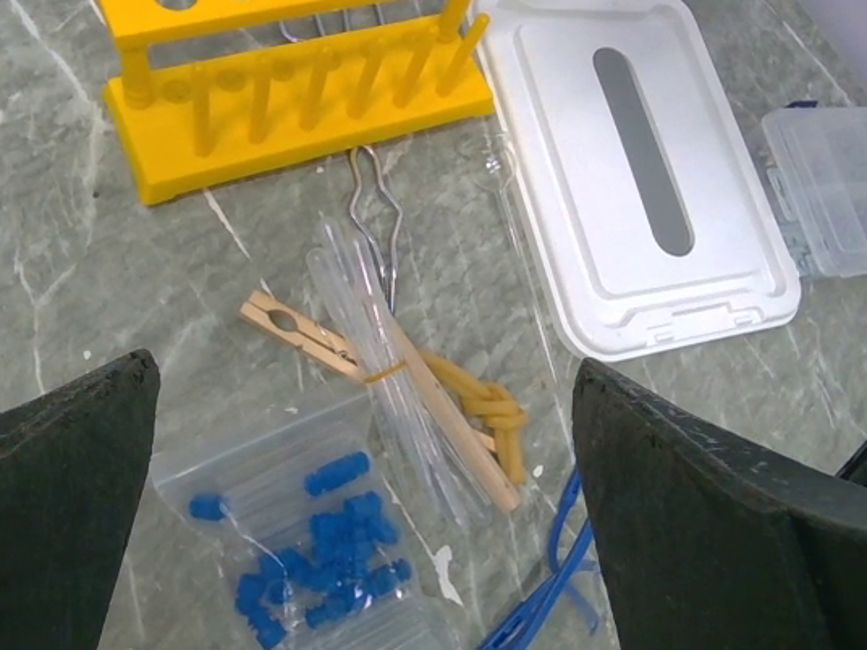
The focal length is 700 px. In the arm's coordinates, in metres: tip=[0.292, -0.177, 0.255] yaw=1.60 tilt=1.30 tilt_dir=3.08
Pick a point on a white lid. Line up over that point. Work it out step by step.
White lid: pixel (663, 257)
Where the gripper would land: (238, 481)
Offset right in the image ~ 0.278 m
Offset up in the image ~ 0.165 m
Image right, in the arm's axes = (cos(yaw), sin(yaw)) = (cos(1.60), sin(1.60)) = (-0.029, 1.000)
Image up, in the arm's axes = (-sin(yaw), cos(yaw)) = (-1.000, -0.029)
Move = offset right * image right + offset up * image up = 0.278 * (-0.029, 1.000) + 0.165 * (-1.000, -0.029) = (-0.173, 0.273) m
Goal = tip + move = (0.292, -0.177) + (-0.173, 0.273) = (0.119, 0.096) m
Length of the move = sqrt((-0.173)**2 + 0.273**2) = 0.323 m
Lined up before the move (within 0.02 m)? 0.323 >= 0.02, so no
